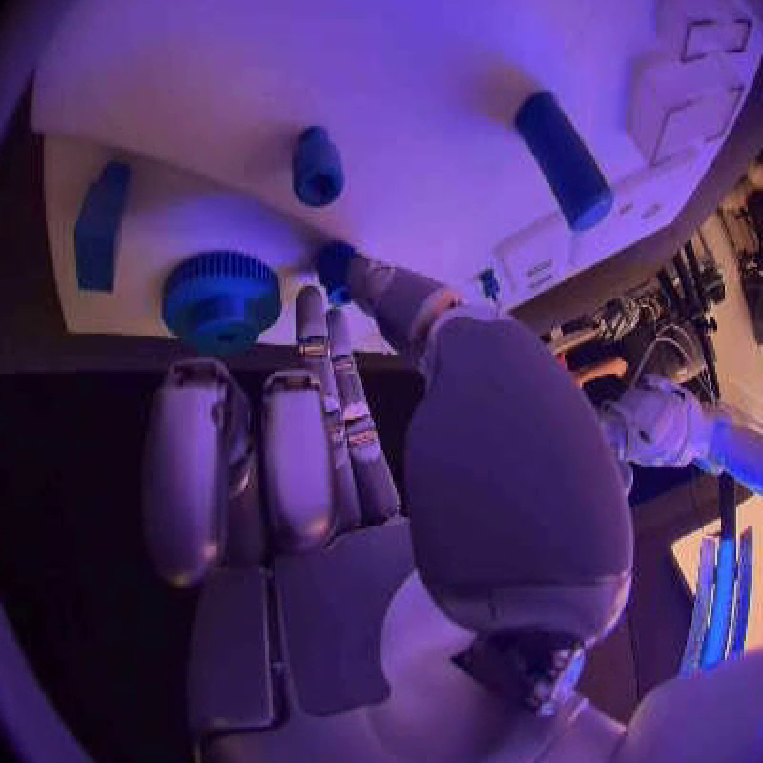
Input: Seen from the camera, is the motion left or right when the hand shifts sideways from where the longer blue cylinder at (563, 157) is to where the ribbed blue gear wheel is?
Output: left
Input: Moving the ribbed blue gear wheel away from the photo's centre by pushing: which side is the pusher on, right or left?
Output: right
Input: Going to the stubby blue cylinder at (319, 166) after the longer blue cylinder at (563, 157), would the gripper head left or right?
Output: left
